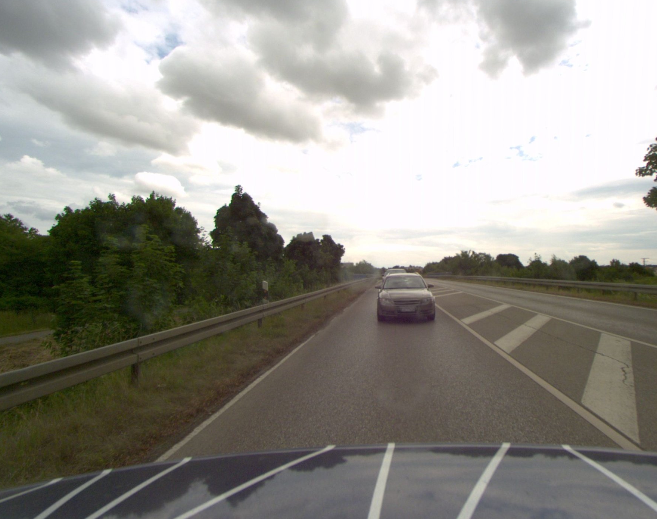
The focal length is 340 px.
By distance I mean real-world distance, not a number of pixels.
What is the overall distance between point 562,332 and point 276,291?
476 inches

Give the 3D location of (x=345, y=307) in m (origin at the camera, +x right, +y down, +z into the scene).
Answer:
(0.87, 2.12, 14.92)

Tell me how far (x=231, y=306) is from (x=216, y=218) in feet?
46.8

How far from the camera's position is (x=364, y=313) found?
42.8 feet

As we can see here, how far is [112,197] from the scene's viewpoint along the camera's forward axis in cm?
2922

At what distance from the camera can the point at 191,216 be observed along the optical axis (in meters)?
30.7

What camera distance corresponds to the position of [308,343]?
8.08 m

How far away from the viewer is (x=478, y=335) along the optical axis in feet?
25.3

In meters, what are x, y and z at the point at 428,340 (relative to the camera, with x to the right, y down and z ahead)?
(2.34, 1.88, 7.51)

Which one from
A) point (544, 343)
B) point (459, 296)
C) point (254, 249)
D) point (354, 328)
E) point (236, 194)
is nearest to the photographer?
point (544, 343)

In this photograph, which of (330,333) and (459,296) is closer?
(330,333)

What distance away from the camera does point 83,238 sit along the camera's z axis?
26.5m

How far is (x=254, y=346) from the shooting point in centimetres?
709

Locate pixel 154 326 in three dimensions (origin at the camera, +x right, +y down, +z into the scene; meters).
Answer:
(-3.43, 1.40, 7.72)

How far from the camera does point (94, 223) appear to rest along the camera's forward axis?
1076 inches

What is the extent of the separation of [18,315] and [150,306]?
97.4 ft

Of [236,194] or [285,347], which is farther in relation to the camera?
[236,194]

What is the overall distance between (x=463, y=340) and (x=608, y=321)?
4952 mm

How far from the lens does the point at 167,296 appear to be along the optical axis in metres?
8.47

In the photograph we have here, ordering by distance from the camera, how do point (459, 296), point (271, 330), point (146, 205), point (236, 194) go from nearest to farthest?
point (271, 330), point (459, 296), point (236, 194), point (146, 205)

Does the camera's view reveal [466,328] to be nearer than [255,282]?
Yes

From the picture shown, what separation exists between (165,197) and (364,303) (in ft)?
74.9

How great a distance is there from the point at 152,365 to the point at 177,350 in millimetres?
566
